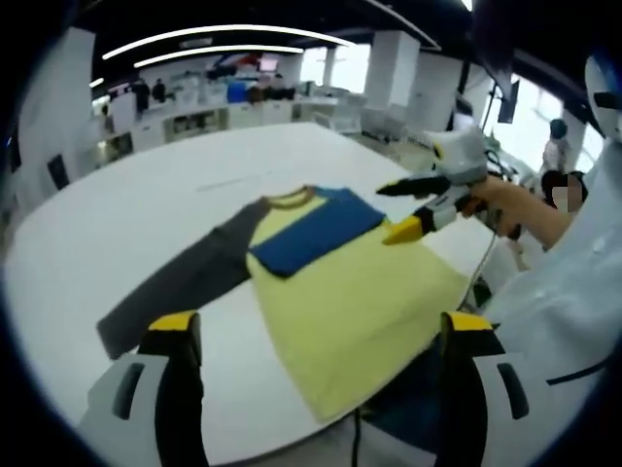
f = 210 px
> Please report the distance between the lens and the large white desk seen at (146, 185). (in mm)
Somewhere near 482 mm.
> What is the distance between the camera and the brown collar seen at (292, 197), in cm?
The camera is 49.8 cm from the brown collar seen at (292, 197).
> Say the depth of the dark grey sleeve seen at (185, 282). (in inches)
I'd estimate 11.0 in.
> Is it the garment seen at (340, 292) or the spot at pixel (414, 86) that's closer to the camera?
Closer: the garment seen at (340, 292)
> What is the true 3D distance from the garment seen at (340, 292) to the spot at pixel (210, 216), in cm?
My estimate is 31.8 cm.
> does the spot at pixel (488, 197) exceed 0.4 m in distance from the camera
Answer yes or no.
no
